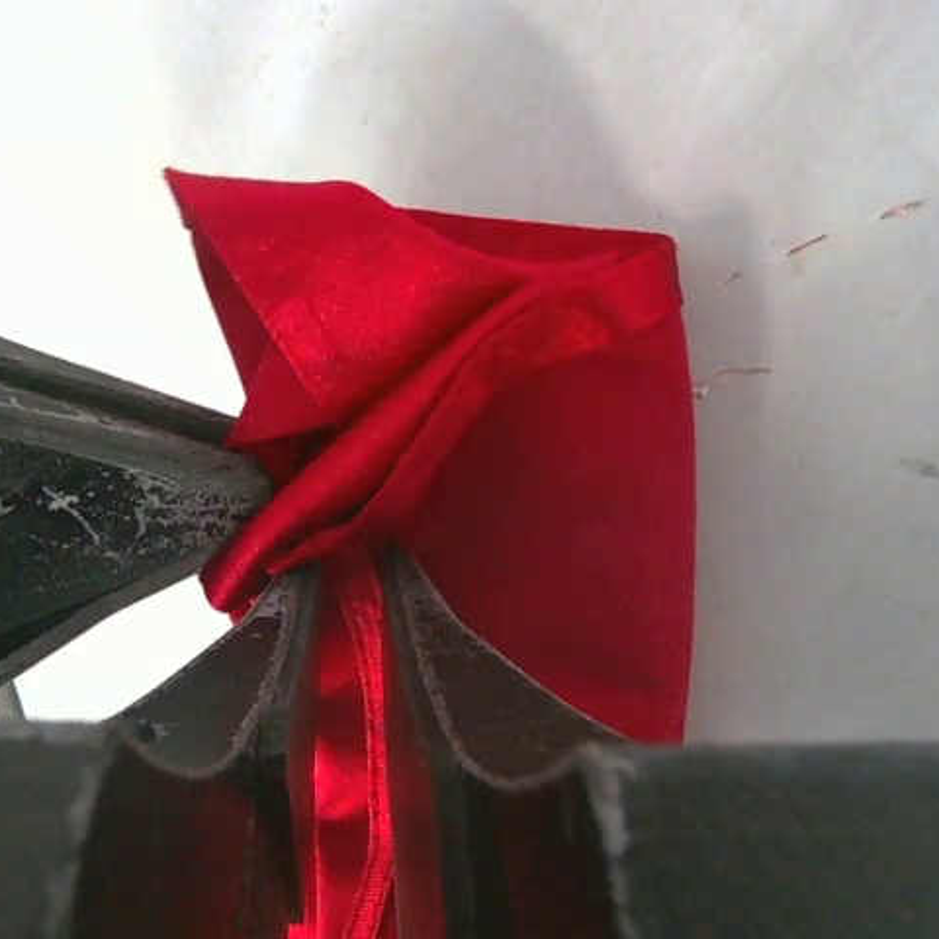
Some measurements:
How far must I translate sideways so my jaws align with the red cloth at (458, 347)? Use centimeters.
1.5 cm to the right
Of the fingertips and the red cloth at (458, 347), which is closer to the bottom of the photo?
the fingertips
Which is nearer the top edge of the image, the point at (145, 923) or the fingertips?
the fingertips
